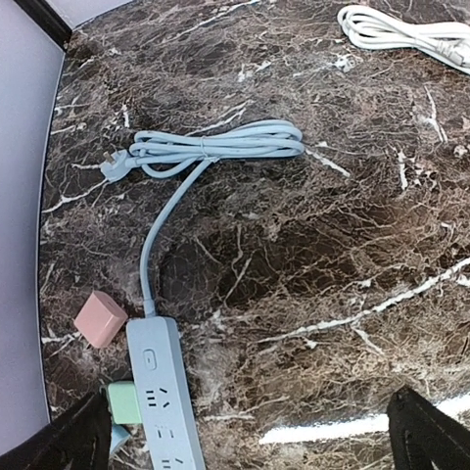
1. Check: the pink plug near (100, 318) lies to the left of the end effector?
yep
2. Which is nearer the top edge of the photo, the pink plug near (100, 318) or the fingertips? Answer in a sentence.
The pink plug near (100, 318) is closer to the top edge than the fingertips.
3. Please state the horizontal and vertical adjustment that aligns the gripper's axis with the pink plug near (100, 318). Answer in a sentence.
It's 144 mm left and 108 mm down in the gripper's frame.
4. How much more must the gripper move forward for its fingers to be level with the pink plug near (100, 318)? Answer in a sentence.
Along the gripper's pointing direction, the pink plug near (100, 318) lies ahead of the fingertips by 177 mm.
